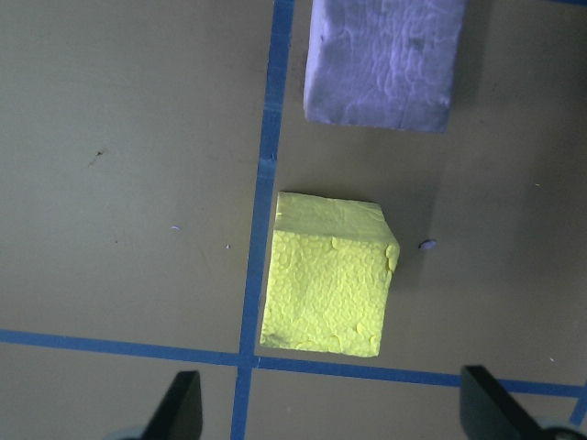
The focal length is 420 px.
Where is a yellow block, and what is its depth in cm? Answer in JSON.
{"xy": [326, 279], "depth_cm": 19.2}
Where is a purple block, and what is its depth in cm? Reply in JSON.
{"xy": [382, 60], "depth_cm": 16.3}
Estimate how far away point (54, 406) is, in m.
0.30
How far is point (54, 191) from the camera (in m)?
0.24
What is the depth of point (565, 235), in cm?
25.2
